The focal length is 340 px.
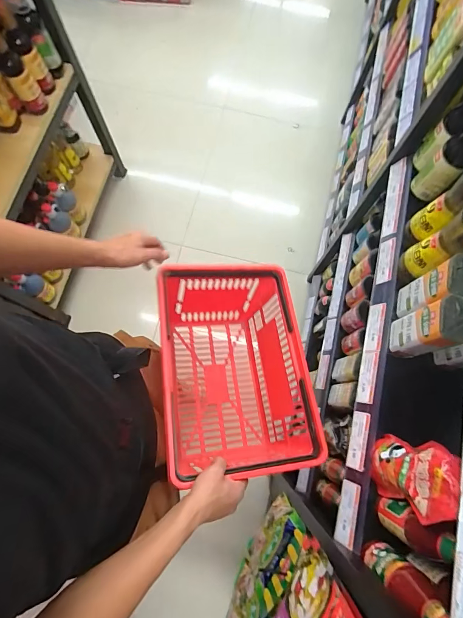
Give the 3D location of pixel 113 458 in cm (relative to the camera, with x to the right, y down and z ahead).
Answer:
(-13.9, 17.7, 40.1)

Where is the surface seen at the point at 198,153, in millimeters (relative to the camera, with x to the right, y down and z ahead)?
(-160, -765, 1675)

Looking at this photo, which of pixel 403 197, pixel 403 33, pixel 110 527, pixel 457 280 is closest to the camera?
pixel 110 527

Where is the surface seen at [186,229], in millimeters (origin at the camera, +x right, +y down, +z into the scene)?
(-251, -440, 1884)

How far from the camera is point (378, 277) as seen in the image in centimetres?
68.4

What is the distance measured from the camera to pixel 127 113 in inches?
63.78

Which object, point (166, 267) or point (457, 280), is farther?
point (166, 267)

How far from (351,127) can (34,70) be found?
3.918ft

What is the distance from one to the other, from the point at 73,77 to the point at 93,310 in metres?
0.74

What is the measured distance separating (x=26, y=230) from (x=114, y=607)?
480 millimetres

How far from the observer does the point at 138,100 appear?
63.75 inches

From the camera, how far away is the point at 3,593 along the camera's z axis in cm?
22.6

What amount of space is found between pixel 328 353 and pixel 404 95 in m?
0.65

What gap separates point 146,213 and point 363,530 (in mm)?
1656

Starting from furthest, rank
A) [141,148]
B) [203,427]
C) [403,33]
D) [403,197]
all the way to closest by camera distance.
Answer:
[141,148], [403,33], [203,427], [403,197]

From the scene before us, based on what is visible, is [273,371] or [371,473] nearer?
[371,473]

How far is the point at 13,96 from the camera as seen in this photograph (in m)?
0.92

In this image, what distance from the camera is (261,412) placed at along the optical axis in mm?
829

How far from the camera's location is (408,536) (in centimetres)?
46.6

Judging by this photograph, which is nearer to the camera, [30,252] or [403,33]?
[30,252]

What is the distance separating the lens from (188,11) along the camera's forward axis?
1648 millimetres

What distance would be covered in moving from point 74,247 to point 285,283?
1.406ft

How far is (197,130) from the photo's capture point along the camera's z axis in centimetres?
166.7
